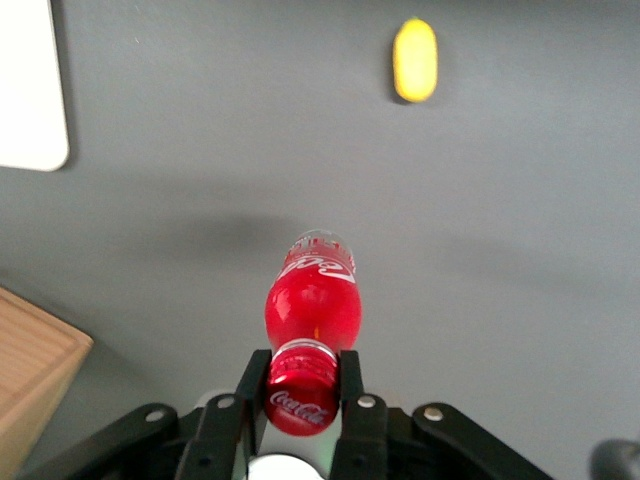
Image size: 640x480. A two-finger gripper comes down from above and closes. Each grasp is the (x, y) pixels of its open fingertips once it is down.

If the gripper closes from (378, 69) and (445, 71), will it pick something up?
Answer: Yes

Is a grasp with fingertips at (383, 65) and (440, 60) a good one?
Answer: Yes

